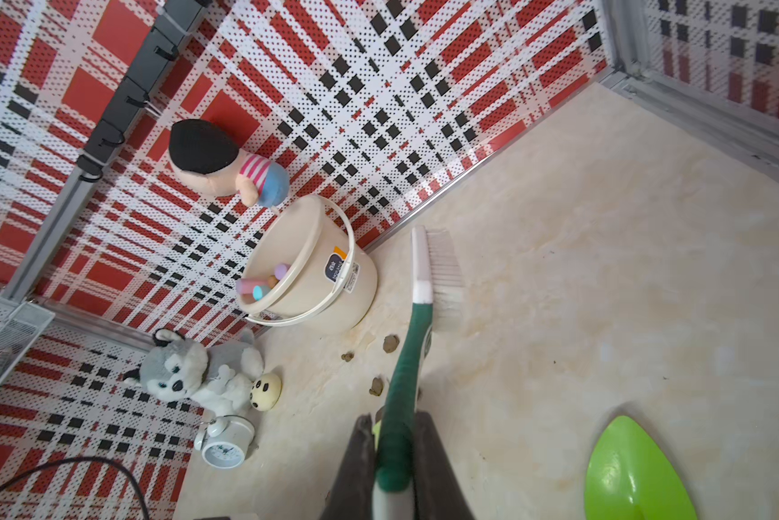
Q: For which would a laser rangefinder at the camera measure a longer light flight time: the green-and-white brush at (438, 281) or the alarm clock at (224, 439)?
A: the alarm clock
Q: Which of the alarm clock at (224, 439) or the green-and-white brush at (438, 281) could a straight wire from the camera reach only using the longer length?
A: the alarm clock
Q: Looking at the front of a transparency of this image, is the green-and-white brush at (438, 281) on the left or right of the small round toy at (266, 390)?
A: right
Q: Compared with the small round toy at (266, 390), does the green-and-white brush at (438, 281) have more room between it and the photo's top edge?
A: no
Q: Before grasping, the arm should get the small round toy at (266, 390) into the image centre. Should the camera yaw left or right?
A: left
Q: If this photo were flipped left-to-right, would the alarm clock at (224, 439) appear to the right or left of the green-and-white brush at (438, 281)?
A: right
